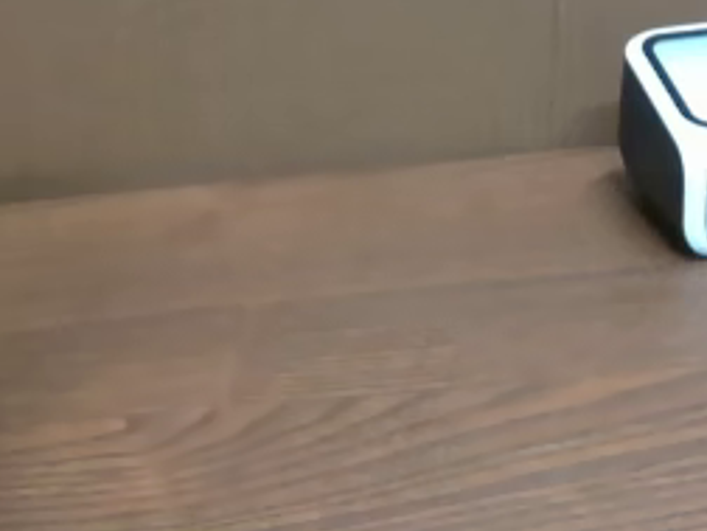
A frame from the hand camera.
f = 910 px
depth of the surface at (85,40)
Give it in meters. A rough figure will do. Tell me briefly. The depth of the surface at (85,40) is 0.57 m.
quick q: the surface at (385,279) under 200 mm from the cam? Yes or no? no
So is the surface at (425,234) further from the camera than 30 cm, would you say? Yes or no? yes
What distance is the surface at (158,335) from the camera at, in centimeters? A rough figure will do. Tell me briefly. The z-distance from the camera to the surface at (158,335) is 45 cm.
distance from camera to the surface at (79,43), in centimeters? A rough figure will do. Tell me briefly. The surface at (79,43) has a depth from the camera of 58 cm.
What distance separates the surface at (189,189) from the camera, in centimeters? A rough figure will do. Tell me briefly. The range from the camera to the surface at (189,189) is 61 cm.
